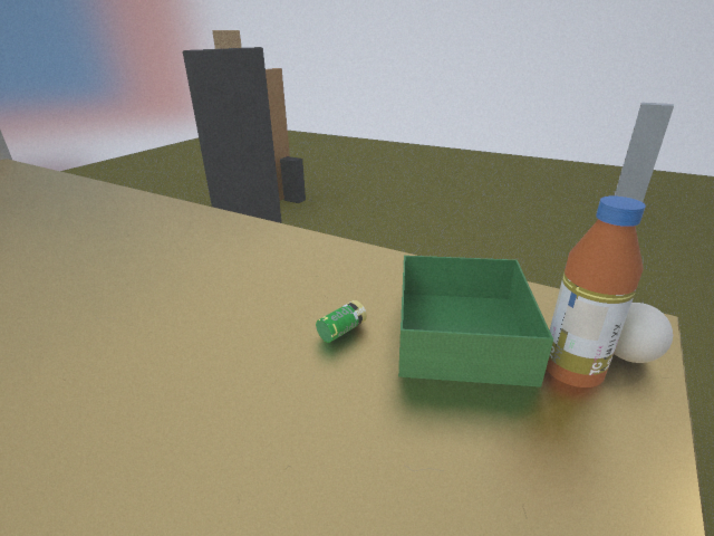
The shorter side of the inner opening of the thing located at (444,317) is 12.3 centimeters.
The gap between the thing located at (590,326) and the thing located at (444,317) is 0.9 centimeters.
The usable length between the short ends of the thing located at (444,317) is 13.9 centimeters.
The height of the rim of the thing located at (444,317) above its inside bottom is 5.1 centimeters.
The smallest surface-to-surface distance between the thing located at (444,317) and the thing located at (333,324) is 3.7 centimeters.
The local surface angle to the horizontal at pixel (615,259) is 67 deg.
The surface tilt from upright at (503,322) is 90 deg.
